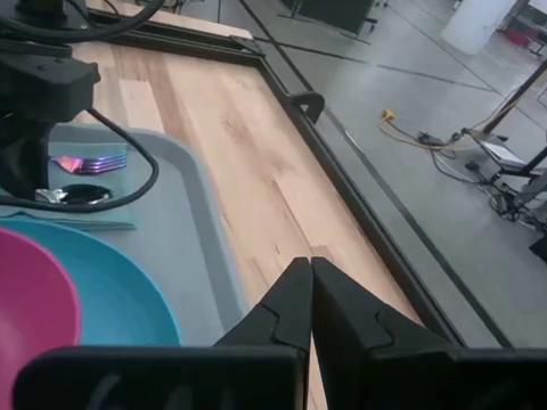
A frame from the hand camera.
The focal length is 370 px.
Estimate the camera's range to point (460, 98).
413 cm
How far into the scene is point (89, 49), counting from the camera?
56 cm
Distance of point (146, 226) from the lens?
37 cm
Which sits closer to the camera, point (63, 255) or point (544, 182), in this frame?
point (63, 255)
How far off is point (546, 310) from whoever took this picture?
212 cm
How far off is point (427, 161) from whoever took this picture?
290 cm
